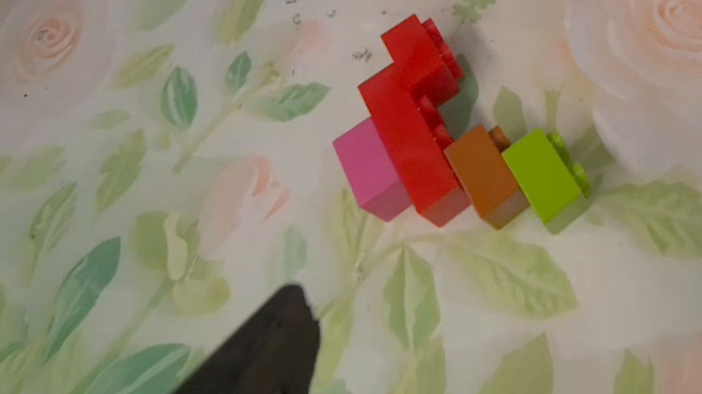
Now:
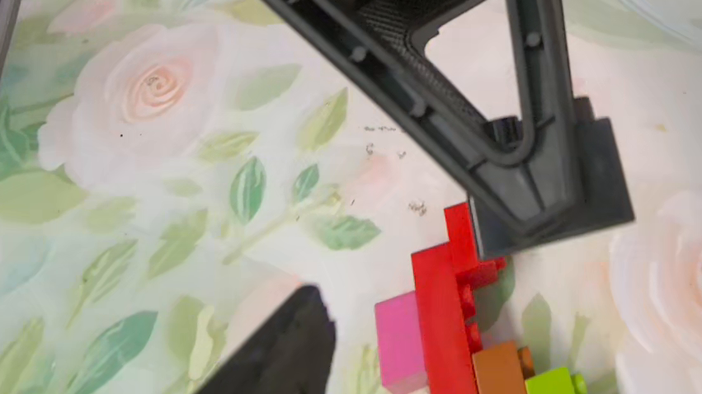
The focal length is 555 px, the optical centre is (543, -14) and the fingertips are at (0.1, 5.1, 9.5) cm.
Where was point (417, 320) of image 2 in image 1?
[380, 140]
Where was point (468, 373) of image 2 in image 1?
[443, 167]
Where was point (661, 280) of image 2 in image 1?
[620, 35]
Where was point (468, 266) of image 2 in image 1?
[419, 77]
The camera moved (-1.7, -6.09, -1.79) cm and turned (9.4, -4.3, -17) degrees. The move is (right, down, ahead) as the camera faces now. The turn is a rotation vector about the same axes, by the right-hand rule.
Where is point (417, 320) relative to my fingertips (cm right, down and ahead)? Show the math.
Match in image 1: (380, 140)
Lens distortion: small, but non-square pixels can throw off triangulation
Depth by eye: about 25.1 cm
Right of the camera: about -5.7 cm
Down from the camera: about 14.1 cm
Offset = (right, down, depth) - fingertips = (-5.7, 14.1, 25.1) - (0.1, 5.1, 9.5) = (-5.8, 9.0, 15.6) cm
Between the fingers? no
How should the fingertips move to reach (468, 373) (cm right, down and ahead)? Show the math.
Match in image 1: (443, 167)
Lens distortion: small, but non-square pixels can throw off triangulation
Depth by eye: about 23.8 cm
Right of the camera: about -3.2 cm
Down from the camera: about 15.5 cm
Offset = (right, down, depth) - fingertips = (-3.2, 15.5, 23.8) - (0.1, 5.1, 9.5) = (-3.3, 10.4, 14.3) cm
Between the fingers? no
